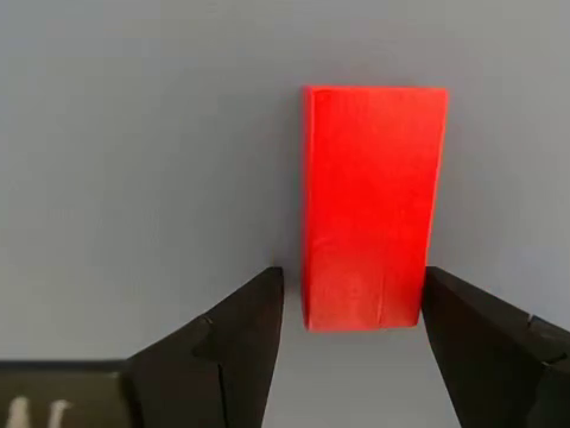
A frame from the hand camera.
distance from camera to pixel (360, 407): 5 inches.
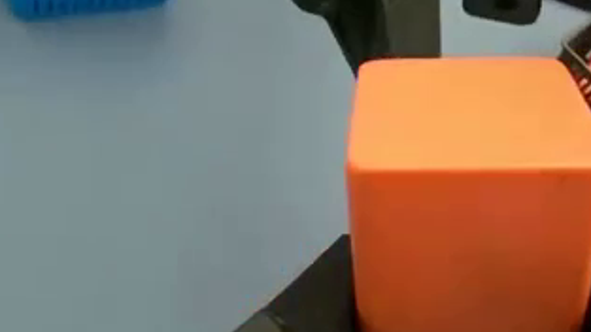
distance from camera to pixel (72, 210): 12 inches.
